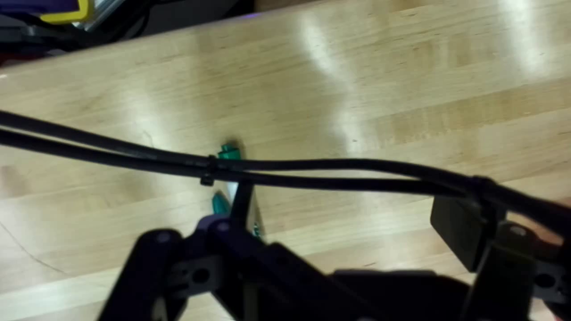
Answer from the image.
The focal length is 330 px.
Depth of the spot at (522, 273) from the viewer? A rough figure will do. 3 in
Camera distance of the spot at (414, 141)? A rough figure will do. 11 in
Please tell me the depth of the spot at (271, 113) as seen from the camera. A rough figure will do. 10 in
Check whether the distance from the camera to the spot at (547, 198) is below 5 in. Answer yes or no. no
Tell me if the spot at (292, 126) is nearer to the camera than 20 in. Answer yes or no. yes
